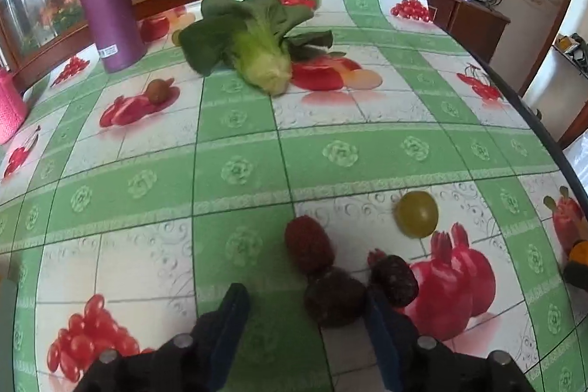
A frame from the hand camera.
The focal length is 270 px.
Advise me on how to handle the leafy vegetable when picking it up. Grip it gently around its firm pale base so the leaves don't tear or get crushed.
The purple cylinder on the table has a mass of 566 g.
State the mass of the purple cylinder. The purple cylinder has a mass of 566 g.
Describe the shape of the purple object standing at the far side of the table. Tall and cylindrical
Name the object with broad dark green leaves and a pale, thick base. A bok choy
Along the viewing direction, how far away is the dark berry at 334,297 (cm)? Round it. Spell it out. Eleven centimetres.
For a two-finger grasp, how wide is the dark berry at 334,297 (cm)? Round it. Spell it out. Three centimetres.
